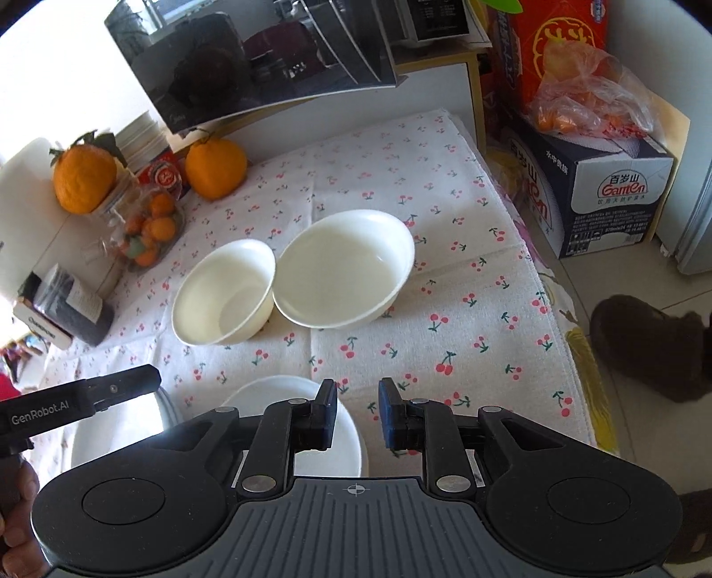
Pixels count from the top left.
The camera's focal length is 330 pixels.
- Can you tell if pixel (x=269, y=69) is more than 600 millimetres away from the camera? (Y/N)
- N
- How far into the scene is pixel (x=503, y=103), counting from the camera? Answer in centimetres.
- Around 58.9 centimetres.
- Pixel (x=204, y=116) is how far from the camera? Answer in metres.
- It's 0.357 metres away.
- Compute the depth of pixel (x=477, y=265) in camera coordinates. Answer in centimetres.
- Its depth is about 25.7 centimetres.
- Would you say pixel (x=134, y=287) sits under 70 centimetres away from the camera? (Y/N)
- Y
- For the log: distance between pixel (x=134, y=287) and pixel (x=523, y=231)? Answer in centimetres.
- Close to 49.0 centimetres.
